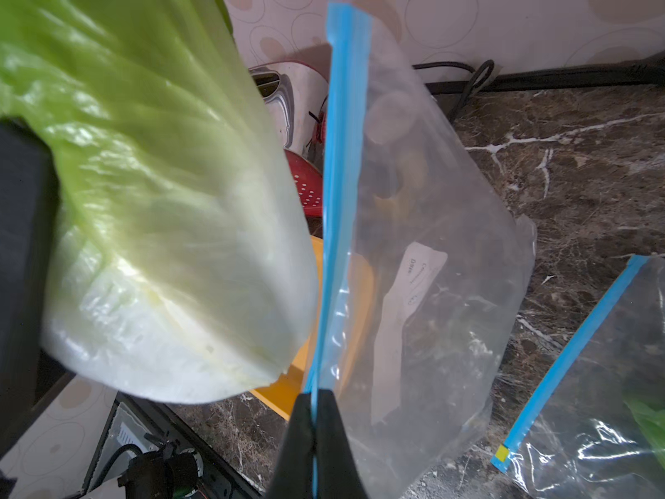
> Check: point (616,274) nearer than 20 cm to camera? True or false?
False.
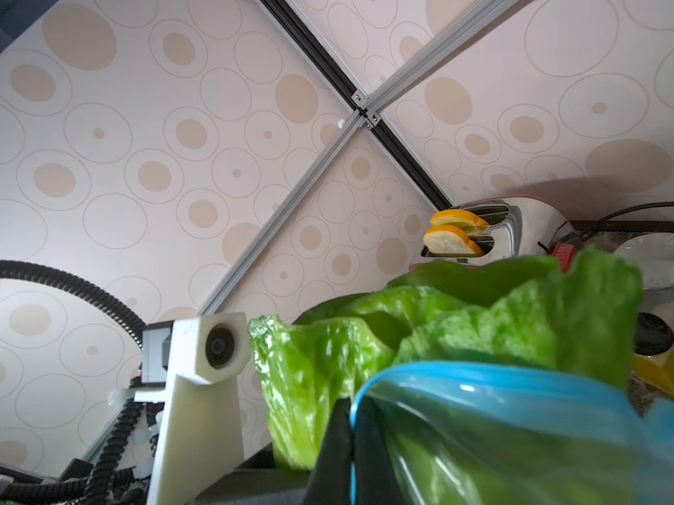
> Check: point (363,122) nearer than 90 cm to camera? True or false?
True.
